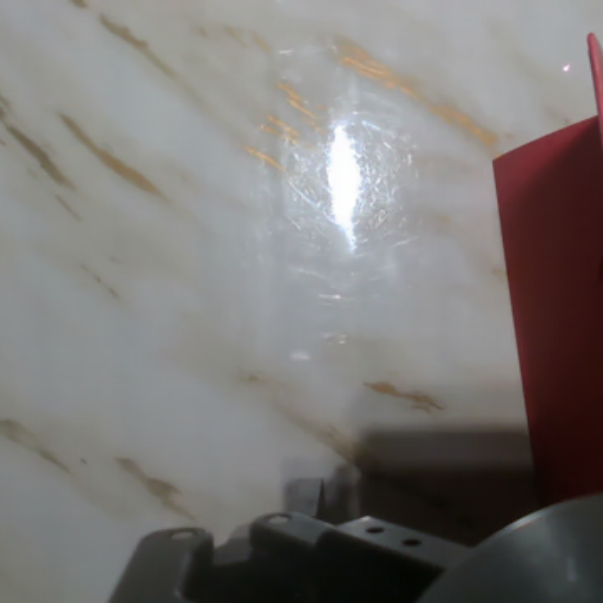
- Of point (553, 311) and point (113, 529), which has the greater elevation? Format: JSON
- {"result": "point (553, 311)"}
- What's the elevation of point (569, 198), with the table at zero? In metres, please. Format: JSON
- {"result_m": 0.064}
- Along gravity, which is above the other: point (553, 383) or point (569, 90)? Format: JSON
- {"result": "point (553, 383)"}
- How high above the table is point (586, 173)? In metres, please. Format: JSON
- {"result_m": 0.079}
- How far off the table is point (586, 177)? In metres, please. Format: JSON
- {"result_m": 0.078}
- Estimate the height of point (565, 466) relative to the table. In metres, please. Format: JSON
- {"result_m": 0.024}
